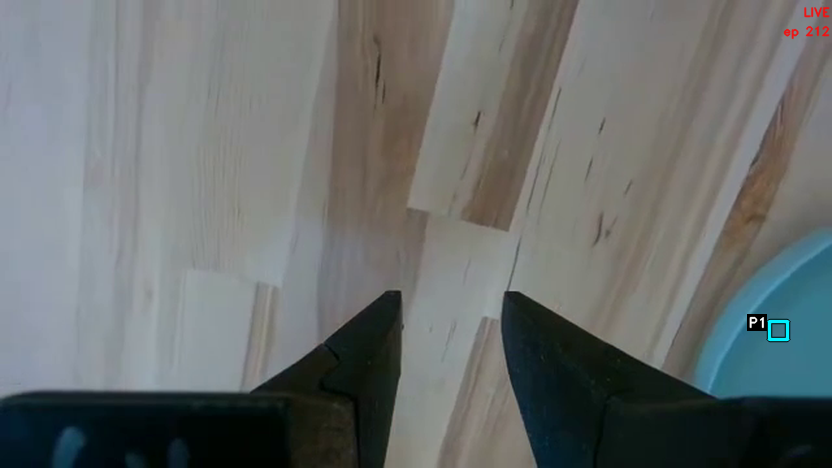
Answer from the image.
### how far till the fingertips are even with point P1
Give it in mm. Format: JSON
{"answer_mm": 64}

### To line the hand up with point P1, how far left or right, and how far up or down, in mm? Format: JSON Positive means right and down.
{"right_mm": 150, "down_mm": 47}

